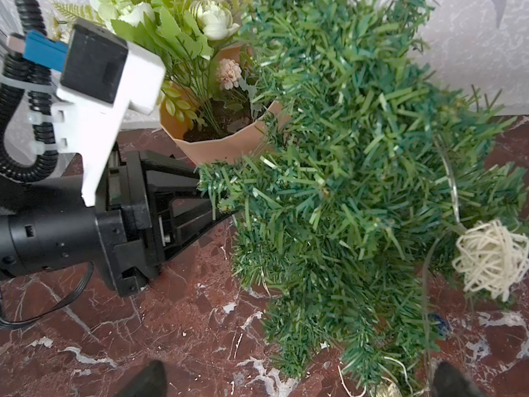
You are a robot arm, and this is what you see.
Input: Drag the white-flowered plant at 166,15 horizontally toward the nearest side edge of the frame. Which of its sides is at the front, left or right?
Output: left
Input: Of the two sideways gaps around the white-flowered plant at 166,15, is the gap to the left border the larger one?
Output: no
